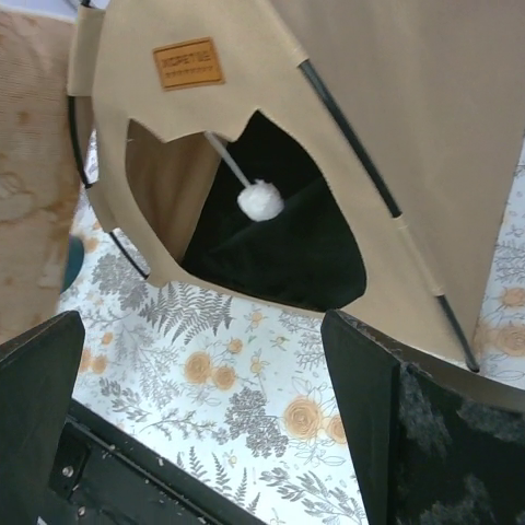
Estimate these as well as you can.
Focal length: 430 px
> Taking horizontal pixel position as a number rising toward the right, does the tent score higher than the white pom-pom?
yes
> To reach the white pom-pom starting at the tent, which would be the wrong way to move in the image, left or right?
right
